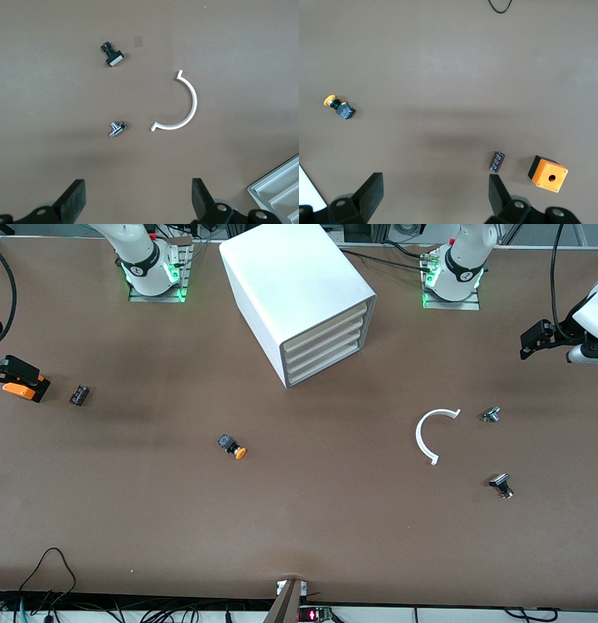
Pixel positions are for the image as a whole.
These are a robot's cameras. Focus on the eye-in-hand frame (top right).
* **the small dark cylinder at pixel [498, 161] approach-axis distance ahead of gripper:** 0.379 m
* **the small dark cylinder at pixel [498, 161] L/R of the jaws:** Right
